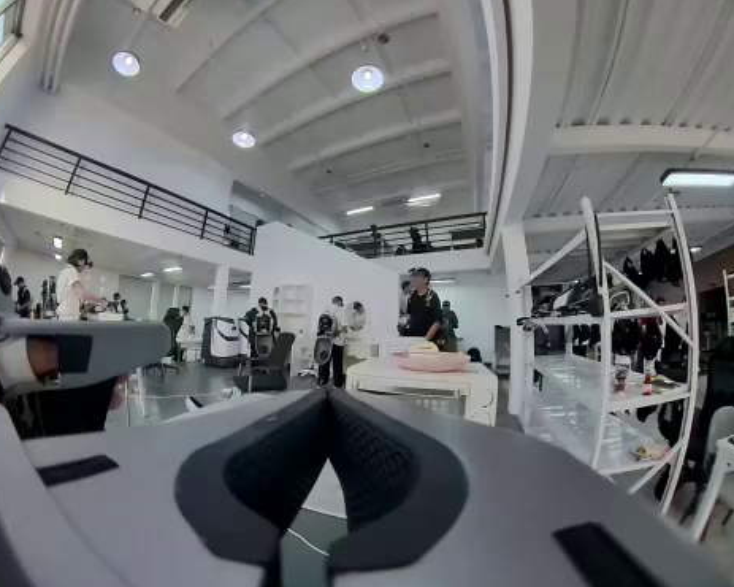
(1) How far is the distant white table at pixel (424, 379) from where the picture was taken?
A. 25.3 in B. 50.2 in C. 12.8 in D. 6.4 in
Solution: A
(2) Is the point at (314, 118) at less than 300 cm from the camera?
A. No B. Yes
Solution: A
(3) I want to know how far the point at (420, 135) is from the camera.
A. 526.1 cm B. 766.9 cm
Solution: A
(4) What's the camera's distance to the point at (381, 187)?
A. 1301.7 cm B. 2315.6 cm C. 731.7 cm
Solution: C
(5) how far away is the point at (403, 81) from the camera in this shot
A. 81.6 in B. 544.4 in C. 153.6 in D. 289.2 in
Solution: C
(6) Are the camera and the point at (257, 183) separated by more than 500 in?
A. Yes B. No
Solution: B
